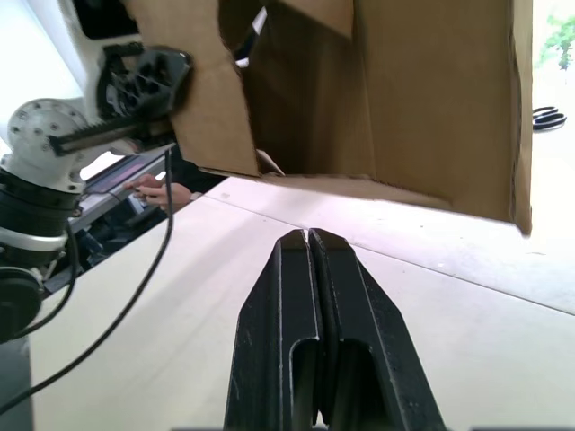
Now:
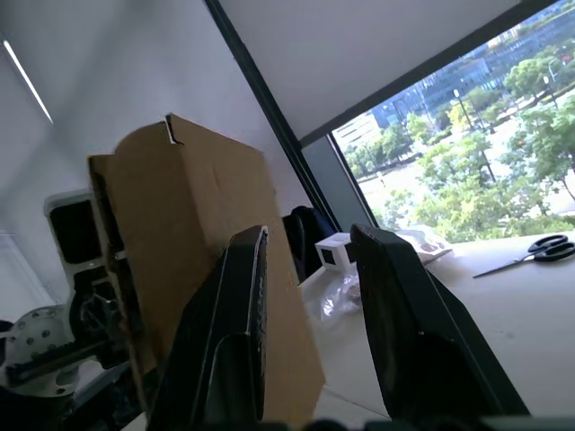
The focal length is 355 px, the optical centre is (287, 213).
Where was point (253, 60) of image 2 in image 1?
out of view
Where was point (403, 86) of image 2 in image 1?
out of view
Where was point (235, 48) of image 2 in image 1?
out of view
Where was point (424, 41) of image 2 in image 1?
out of view
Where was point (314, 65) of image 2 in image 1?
out of view
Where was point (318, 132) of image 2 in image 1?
out of view
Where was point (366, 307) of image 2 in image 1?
on the gripper
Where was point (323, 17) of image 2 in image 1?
out of view
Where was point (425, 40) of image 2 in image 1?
out of view
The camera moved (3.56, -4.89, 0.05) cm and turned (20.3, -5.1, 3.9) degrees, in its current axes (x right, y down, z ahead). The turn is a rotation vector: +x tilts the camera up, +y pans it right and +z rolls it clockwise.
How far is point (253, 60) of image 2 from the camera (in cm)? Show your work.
Same point in image 1: out of view, so can't triangulate
Depth ≈ 99.0 cm
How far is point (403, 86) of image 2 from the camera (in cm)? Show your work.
Same point in image 1: out of view, so can't triangulate
Depth ≈ 76.3 cm
